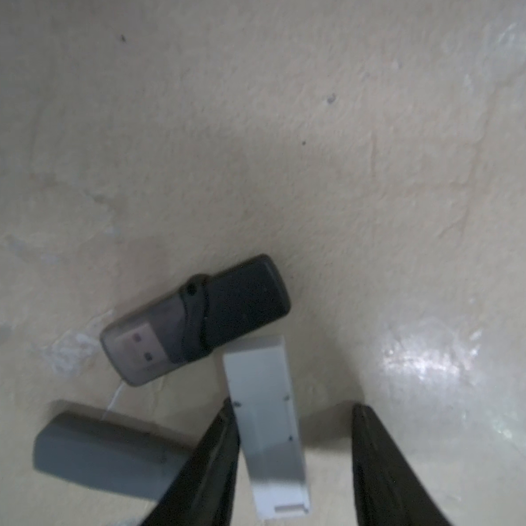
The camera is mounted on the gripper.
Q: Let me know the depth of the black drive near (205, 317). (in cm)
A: Approximately 7.8cm
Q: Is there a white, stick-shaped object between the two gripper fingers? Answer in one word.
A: Yes
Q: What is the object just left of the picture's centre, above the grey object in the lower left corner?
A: It is a black USB flash drive with a see-through cap over its connector.
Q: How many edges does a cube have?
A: Twelve edges
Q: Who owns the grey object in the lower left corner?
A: I can't tell from the photo who owns it.
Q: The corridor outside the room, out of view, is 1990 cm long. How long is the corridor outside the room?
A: The corridor is 1990 cm long.
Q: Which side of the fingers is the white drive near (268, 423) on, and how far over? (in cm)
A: 0.9cm left
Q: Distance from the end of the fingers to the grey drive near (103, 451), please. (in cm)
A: Approximately 6.1cm
